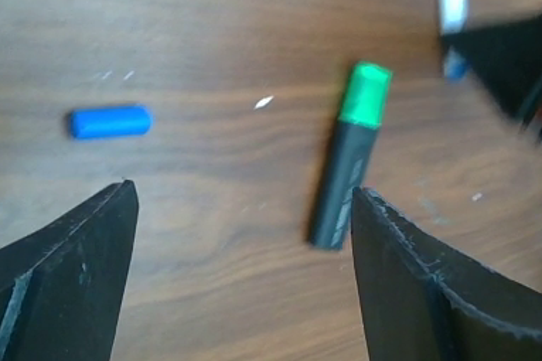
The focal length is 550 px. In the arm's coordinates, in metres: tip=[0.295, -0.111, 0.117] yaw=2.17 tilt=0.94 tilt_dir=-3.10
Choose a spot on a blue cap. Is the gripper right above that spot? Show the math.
Blue cap: at (126, 121)
Where the gripper would land: (100, 145)
Gap right in the image ≈ 0.007 m
Gap up in the image ≈ 0.011 m
Image right, in the arm's axes = (cos(yaw), sin(yaw)) = (cos(2.17), sin(2.17)) = (-0.564, 0.826)
Image up, in the arm's axes = (-sin(yaw), cos(yaw)) = (-0.826, -0.564)
Move = gap right × image right + gap up × image up = 0.007 × (-0.564, 0.826) + 0.011 × (-0.826, -0.564) = (-0.013, 0.000) m
Target = tip + move = (0.295, -0.111) + (-0.013, 0.000) = (0.282, -0.111) m
Length of the move = √((-0.013)² + 0.000²) = 0.013 m
Lined up (within 0.02 m)? 0.013 < 0.02, so yes
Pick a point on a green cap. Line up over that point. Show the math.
Green cap: at (368, 85)
Where the gripper would land: (100, 145)
Gap right in the image ≈ 0.144 m
Gap up in the image ≈ 0.021 m
Image right, in the arm's axes = (cos(yaw), sin(yaw)) = (cos(2.17), sin(2.17)) = (-0.564, 0.826)
Image up, in the arm's axes = (-sin(yaw), cos(yaw)) = (-0.826, -0.564)
Move = gap right × image right + gap up × image up = 0.144 × (-0.564, 0.826) + 0.021 × (-0.826, -0.564) = (-0.099, 0.107) m
Target = tip + move = (0.295, -0.111) + (-0.099, 0.107) = (0.196, -0.004) m
Length of the move = √((-0.099)² + 0.107²) = 0.146 m
Lined up already (within 0.02 m)? 0.146 ≥ 0.02, so no
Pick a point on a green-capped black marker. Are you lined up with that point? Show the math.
Green-capped black marker: at (358, 122)
Where the gripper would land: (100, 145)
Gap right in the image ≈ 0.138 m
Gap up in the image ≈ 0.002 m
Image right, in the arm's axes = (cos(yaw), sin(yaw)) = (cos(2.17), sin(2.17)) = (-0.564, 0.826)
Image up, in the arm's axes = (-sin(yaw), cos(yaw)) = (-0.826, -0.564)
Move = gap right × image right + gap up × image up = 0.138 × (-0.564, 0.826) + 0.002 × (-0.826, -0.564) = (-0.079, 0.113) m
Target = tip + move = (0.295, -0.111) + (-0.079, 0.113) = (0.216, 0.002) m
Length of the move = √((-0.079)² + 0.113²) = 0.138 m
Lined up (within 0.02 m)? 0.138 ≥ 0.02, so no
